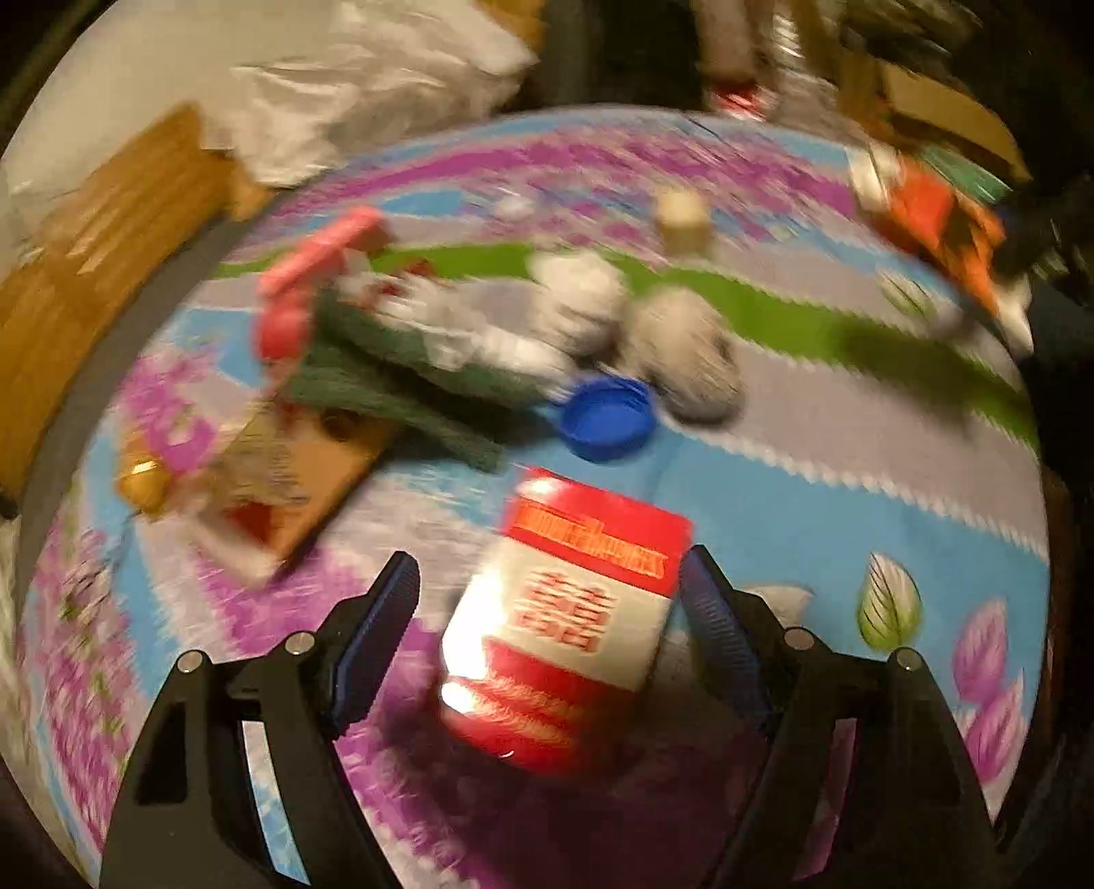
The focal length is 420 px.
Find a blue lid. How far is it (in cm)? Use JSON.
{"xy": [604, 417], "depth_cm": 15.9}
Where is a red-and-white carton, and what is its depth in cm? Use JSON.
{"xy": [567, 629], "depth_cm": 10.4}
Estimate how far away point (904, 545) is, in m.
0.112
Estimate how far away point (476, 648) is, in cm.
10.4
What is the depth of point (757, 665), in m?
0.063
